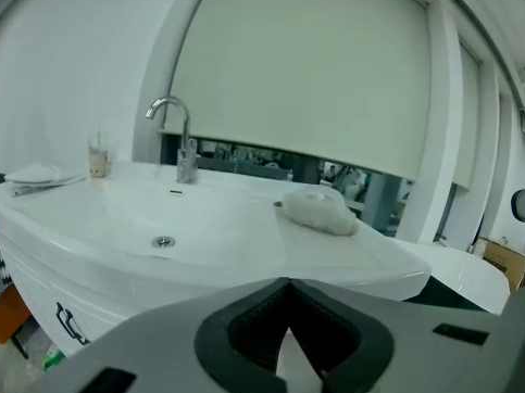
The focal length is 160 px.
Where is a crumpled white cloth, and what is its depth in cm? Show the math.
Position in the image: (317, 211)
Edges: (282, 196), (358, 220)
Size in pixels = sqrt((358 - 282)**2 + (220 - 196)**2) = 80 px
Physical size ~ 18.1 cm
Distance = focal length * physical size / size in pixels = 160 * 18.1 / 80 = 36.2 cm
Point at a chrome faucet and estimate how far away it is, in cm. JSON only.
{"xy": [187, 163], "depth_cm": 45.5}
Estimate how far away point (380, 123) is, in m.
0.821
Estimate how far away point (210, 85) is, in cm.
62.5
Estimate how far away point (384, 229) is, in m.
1.384
